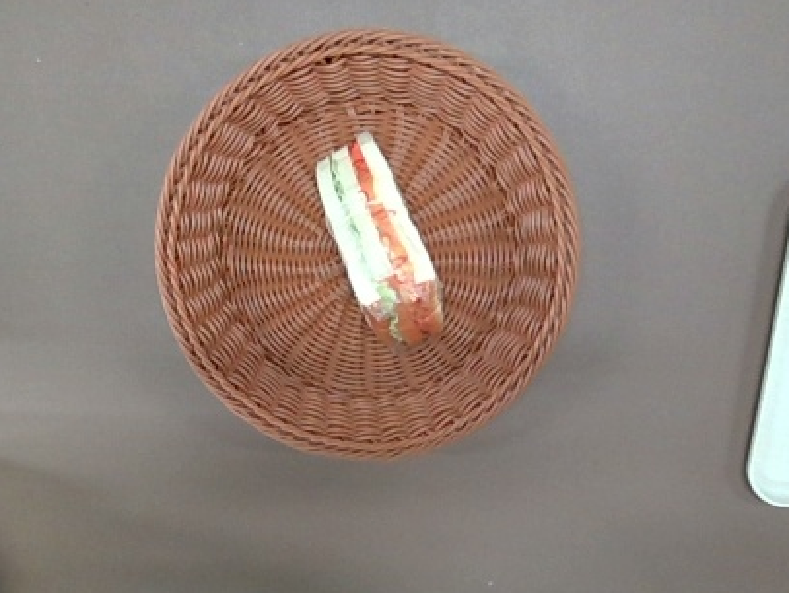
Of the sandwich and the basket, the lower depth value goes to the sandwich.
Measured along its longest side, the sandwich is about 147 mm.
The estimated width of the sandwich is 51 mm.
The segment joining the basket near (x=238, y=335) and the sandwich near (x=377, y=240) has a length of 157 mm.
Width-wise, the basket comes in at 291 mm.
